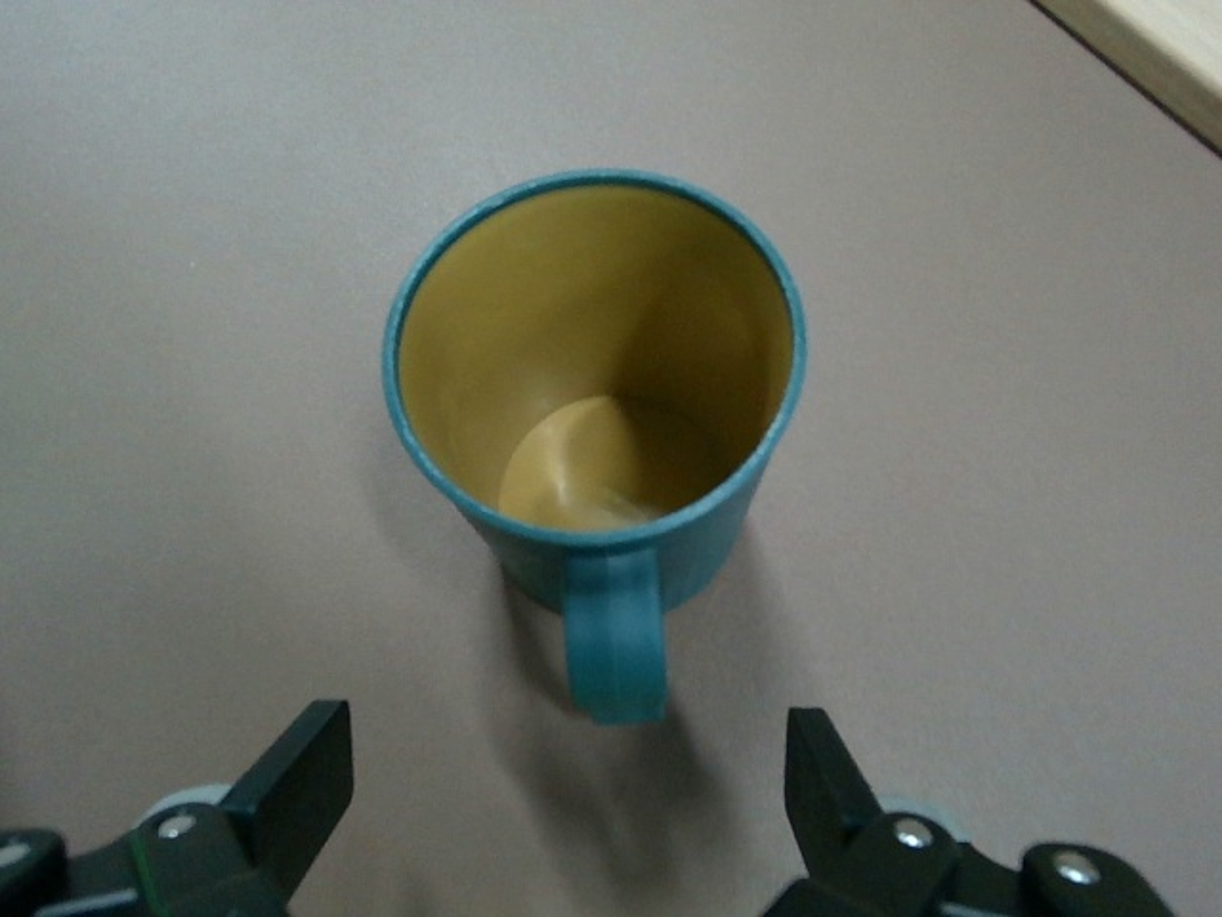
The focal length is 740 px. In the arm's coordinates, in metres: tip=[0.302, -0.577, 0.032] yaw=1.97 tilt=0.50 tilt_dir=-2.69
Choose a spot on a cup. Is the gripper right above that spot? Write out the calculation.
Cup: at (596, 342)
Going straight down, the gripper lands at: (585, 753)
Offset right in the image ~ 0.006 m
Offset up in the image ~ 0.108 m
Image right, in the arm's axes = (cos(yaw), sin(yaw)) = (cos(1.97), sin(1.97)) = (-0.389, 0.921)
Image up, in the arm's axes = (-sin(yaw), cos(yaw)) = (-0.921, -0.389)
Move = offset right * image right + offset up * image up = 0.006 * (-0.389, 0.921) + 0.108 * (-0.921, -0.389) = (-0.102, -0.036) m
Target = tip + move = (0.302, -0.577) + (-0.102, -0.036) = (0.200, -0.613) m
Distance to move = sqrt((-0.102)**2 + (-0.036)**2) = 0.108 m
Lined up (within 0.02 m)? 0.108 >= 0.02, so no
